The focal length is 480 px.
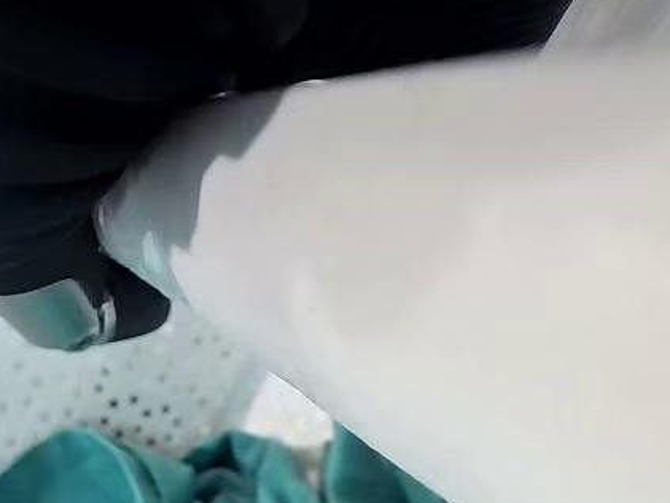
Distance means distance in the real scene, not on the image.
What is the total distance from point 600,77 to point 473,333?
2.1 centimetres

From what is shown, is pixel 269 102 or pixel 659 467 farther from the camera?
pixel 269 102

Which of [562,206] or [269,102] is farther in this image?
[269,102]

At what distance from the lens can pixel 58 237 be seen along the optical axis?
7.3 centimetres

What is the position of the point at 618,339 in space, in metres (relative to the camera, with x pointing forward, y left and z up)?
(0.033, -0.019, -0.006)

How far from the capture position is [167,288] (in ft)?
0.254

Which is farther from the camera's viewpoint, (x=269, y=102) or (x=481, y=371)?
(x=269, y=102)

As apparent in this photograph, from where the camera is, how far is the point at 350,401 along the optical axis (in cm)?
5.4

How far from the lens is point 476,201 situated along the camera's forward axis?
0.133 ft

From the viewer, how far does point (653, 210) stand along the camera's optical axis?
3.3 cm

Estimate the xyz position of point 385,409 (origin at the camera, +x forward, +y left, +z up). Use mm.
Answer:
(49, -5, -17)

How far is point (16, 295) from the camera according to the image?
8.2cm

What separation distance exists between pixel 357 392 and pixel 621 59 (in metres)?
0.037

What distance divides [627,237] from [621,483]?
1.7 cm

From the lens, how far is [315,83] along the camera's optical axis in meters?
0.057

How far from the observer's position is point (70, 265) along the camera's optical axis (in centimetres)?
8.3

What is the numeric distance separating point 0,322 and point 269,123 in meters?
0.148

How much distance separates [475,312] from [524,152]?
0.043 ft

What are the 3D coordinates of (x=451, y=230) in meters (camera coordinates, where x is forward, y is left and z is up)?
(0.042, -0.010, 0.002)

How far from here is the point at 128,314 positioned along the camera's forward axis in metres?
0.098
